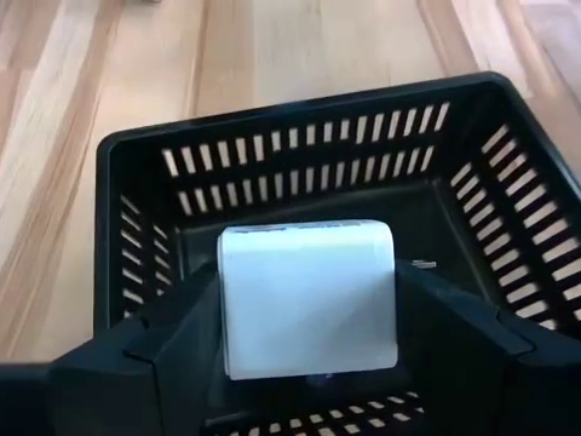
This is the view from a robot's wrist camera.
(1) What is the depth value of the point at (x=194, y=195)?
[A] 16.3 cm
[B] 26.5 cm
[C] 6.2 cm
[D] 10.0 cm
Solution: A
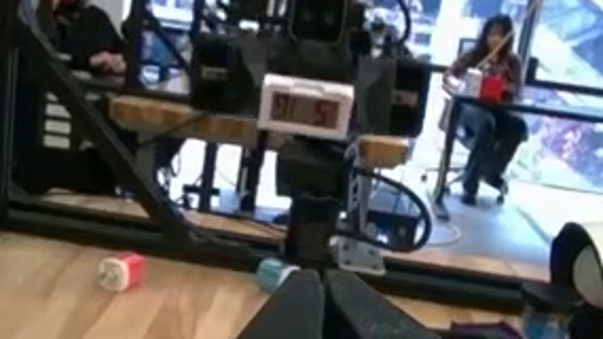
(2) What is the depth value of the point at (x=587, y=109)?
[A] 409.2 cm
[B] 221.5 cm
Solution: A
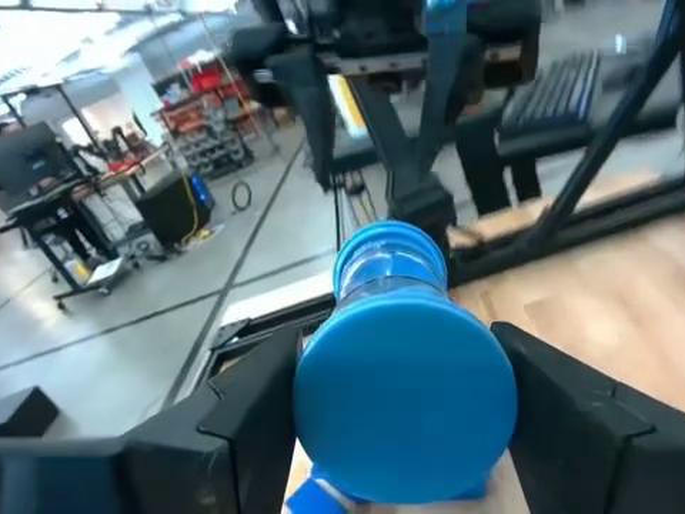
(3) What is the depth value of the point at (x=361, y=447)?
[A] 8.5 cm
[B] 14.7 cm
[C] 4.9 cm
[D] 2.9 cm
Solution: A
